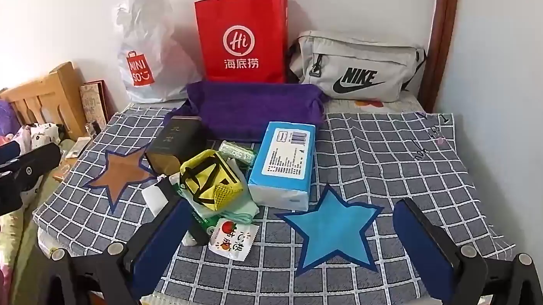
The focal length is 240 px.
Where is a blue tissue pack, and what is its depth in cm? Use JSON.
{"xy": [279, 180], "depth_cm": 34.4}
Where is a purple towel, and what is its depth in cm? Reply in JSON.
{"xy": [234, 110], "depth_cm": 58.7}
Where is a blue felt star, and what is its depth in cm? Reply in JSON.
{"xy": [331, 229], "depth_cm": 33.3}
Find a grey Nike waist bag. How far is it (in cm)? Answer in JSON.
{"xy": [346, 66], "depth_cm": 59.5}
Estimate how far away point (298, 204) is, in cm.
35.4
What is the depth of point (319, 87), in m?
0.633
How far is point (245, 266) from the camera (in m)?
0.288
